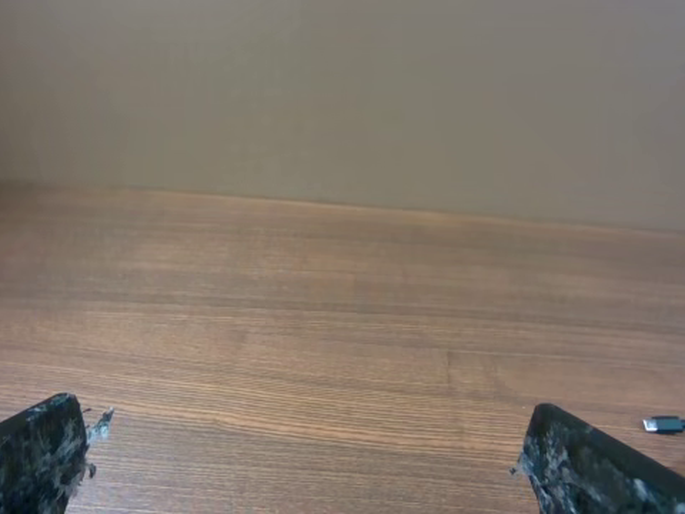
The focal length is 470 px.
Query: What's the range from the camera to the spot at [136, 214] (mm)? A rough figure will do.
Result: 555mm
Query: Camera-to-spot at [420, 271] range (mm)? A rough figure will do.
Result: 490mm
Query: How far off is the spot at [313, 163] from whoever took this picture (mm)? A rough figure will do.
Result: 606mm
Query: What's nearer the camera in this picture, the spot at [331, 210] or the spot at [568, 446]?
Result: The spot at [568, 446]
Query: Is the spot at [638, 224] in excess of 400mm from the lens? (yes/no)
Result: Yes
